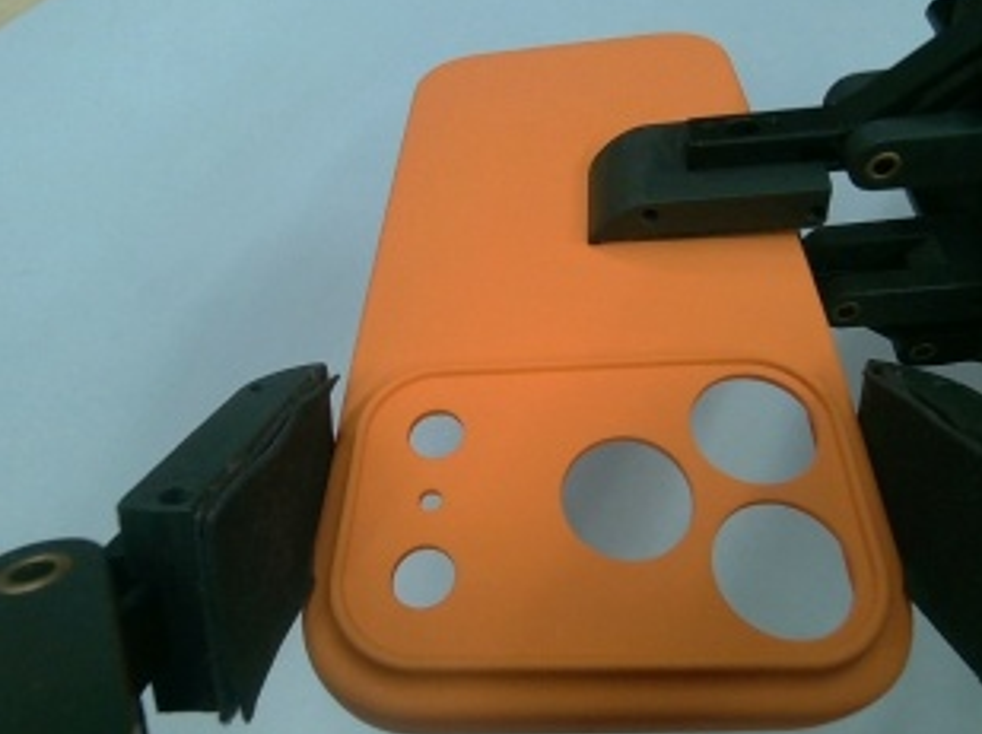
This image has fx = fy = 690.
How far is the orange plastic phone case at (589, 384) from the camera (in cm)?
9.7
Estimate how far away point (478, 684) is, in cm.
7.9
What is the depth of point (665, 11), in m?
0.359
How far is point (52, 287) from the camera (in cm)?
26.5
